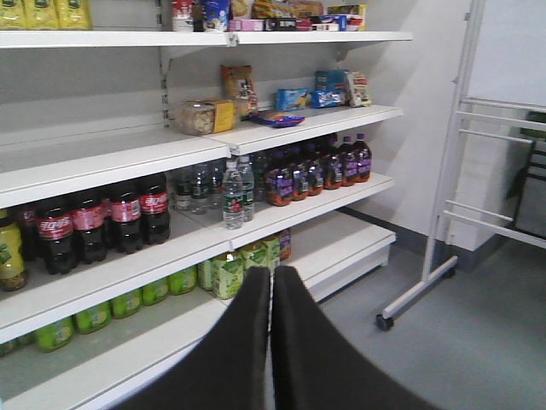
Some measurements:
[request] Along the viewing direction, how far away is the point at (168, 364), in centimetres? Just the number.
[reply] 117
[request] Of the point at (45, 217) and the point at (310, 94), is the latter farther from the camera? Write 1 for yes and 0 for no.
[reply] 1
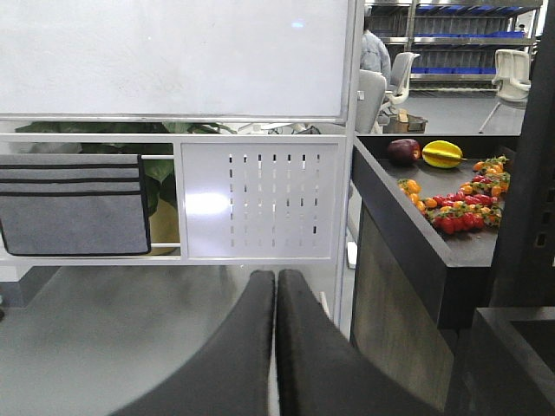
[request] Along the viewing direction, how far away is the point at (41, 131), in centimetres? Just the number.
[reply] 120
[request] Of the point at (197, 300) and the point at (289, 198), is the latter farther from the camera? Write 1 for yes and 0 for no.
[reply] 0
